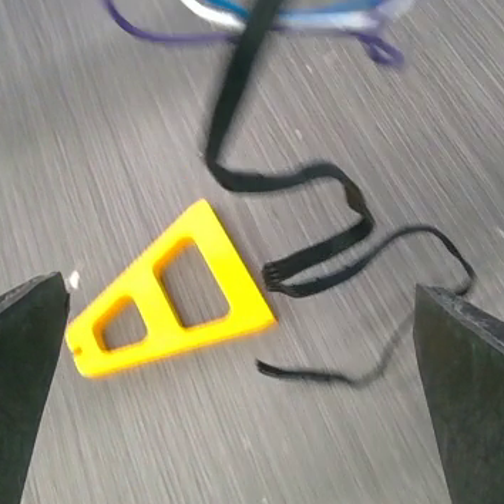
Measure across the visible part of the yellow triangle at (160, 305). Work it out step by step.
Physical size: about 12.4 cm
Edges: (75, 355), (240, 260)
Size in the image = sqrt((240 - 75)^2 + (355 - 260)^2) = 190 px
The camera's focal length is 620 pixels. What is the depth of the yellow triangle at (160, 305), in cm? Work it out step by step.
Distance from the camera = focal length * physical size / size in the image = 620 * 12.4 / 190 = 40.5 cm
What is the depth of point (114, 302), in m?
0.403
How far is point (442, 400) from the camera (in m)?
0.129
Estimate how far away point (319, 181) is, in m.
0.418
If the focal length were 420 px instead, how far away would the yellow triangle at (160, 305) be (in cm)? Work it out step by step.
Distance from the camera = focal length * physical size / size in the image = 420 * 12.4 / 190 = 27.4 cm
